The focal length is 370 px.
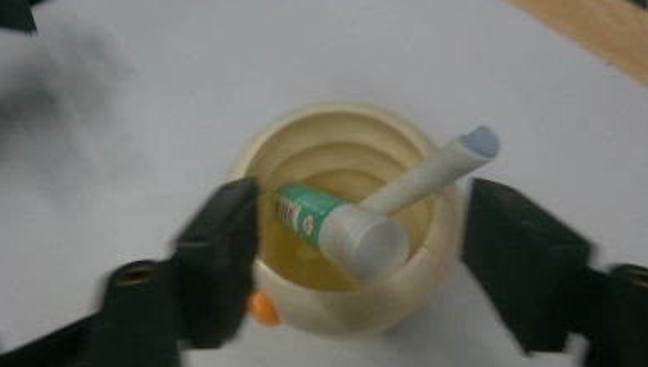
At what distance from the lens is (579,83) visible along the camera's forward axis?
10.74 inches

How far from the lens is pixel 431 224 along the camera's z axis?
0.446 feet

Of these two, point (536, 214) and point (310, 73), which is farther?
point (310, 73)

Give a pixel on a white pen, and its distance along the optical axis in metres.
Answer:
[433, 174], 0.128 metres

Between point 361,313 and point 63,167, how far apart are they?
0.875 feet

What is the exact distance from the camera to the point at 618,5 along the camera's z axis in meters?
0.327

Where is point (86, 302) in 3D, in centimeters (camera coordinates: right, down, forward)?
(-15.3, 7.7, 23.5)

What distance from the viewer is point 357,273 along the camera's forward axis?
12.9cm

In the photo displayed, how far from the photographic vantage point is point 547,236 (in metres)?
0.069

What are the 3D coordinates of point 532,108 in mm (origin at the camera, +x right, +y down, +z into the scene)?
(154, -55, 267)

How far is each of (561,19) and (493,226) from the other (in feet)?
1.115

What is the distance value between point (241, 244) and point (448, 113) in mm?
230

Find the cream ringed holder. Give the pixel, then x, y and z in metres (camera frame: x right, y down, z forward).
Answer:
(349, 308), at (0.009, 0.044, 0.129)

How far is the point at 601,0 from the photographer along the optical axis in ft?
1.087

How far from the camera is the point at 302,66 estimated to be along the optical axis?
302 mm

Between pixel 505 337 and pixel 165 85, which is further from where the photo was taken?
pixel 165 85

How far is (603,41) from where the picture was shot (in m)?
0.313

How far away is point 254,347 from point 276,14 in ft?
0.902

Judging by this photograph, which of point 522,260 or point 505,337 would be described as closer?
point 522,260
